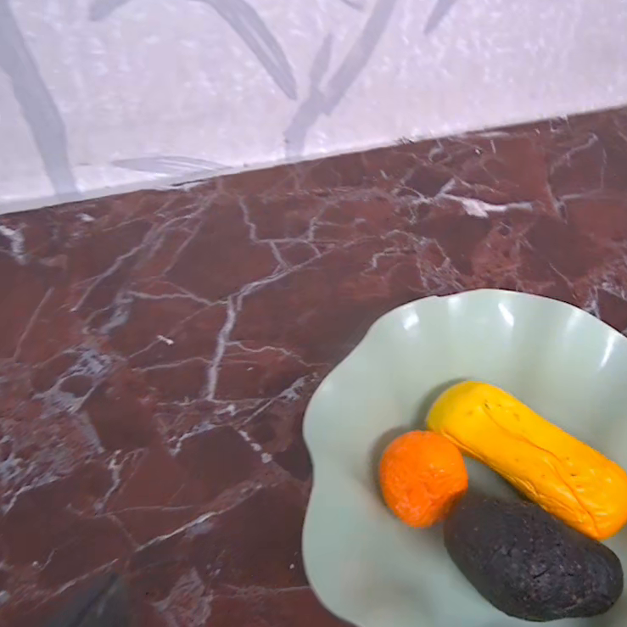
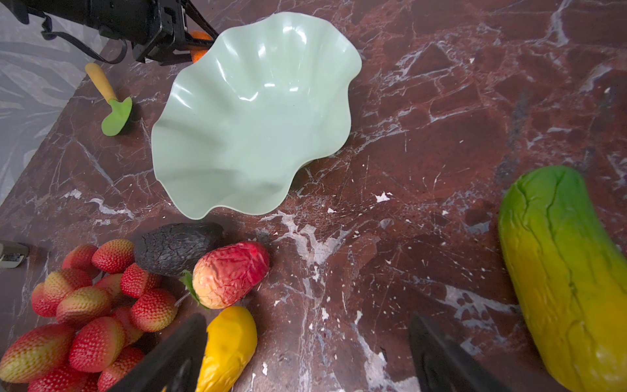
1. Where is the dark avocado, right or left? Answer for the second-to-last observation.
Right.
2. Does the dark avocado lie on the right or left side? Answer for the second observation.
Left.
